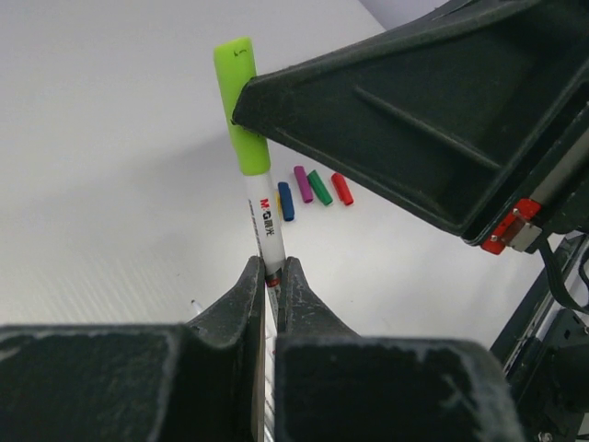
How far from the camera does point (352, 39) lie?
1.907ft

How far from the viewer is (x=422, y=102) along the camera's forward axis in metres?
0.104

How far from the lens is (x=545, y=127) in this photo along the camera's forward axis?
0.097m

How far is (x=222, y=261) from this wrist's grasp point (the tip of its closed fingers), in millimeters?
181

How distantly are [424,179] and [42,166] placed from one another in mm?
310

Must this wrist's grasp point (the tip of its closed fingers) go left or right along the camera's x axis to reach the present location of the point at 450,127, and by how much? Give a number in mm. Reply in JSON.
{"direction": "right", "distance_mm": 45}

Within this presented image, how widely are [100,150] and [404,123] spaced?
0.300 meters

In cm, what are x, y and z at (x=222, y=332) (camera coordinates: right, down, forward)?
(-1.5, 2.3, 7.5)

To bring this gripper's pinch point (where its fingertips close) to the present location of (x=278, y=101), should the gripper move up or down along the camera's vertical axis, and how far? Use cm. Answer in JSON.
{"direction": "up", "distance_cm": 5.4}

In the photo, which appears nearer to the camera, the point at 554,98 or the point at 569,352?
the point at 554,98

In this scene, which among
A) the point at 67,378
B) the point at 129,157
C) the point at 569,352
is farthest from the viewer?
the point at 569,352

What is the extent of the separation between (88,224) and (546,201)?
301 mm

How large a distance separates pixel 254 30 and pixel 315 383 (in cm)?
53.9

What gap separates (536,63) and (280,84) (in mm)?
71

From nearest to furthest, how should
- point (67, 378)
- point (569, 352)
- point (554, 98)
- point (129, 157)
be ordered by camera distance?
point (67, 378) → point (554, 98) → point (129, 157) → point (569, 352)

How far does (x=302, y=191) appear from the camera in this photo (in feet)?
1.262

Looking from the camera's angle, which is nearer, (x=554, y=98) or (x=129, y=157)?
(x=554, y=98)

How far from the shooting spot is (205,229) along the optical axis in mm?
326

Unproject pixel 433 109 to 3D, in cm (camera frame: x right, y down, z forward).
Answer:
(4.1, -3.3, 10.4)

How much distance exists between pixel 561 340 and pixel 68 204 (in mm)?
552

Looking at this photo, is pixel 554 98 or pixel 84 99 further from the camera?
pixel 84 99

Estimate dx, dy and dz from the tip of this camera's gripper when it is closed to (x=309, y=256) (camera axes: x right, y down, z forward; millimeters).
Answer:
(15, 14, 207)

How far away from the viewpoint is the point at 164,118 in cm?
36.4

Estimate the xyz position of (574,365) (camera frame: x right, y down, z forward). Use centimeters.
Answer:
(29.6, 14.9, 37.5)

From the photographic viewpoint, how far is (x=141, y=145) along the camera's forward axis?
0.339 meters

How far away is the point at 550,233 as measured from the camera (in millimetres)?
105

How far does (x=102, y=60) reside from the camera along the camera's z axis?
0.368m
